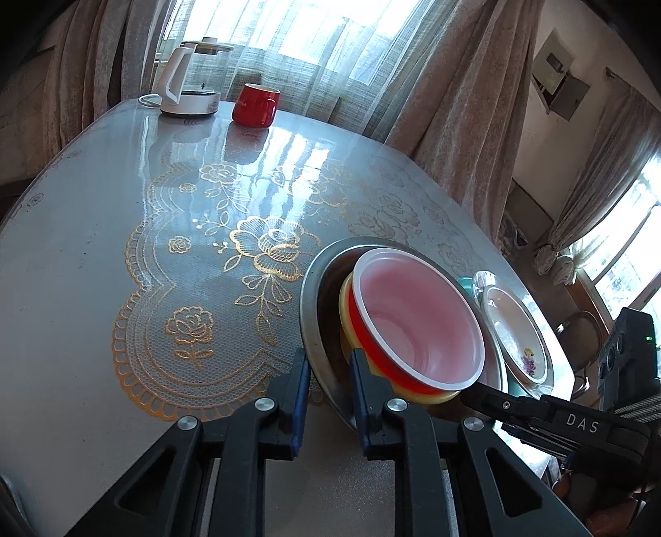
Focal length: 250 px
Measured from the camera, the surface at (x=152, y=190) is 21 centimeters away.
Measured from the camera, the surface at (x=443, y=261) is 36 centimeters away.
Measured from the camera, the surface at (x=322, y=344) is 12 centimeters away.
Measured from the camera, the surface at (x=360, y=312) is 13 centimeters away.
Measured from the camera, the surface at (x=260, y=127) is 43 centimeters away.
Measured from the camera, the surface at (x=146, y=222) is 18 centimeters away.
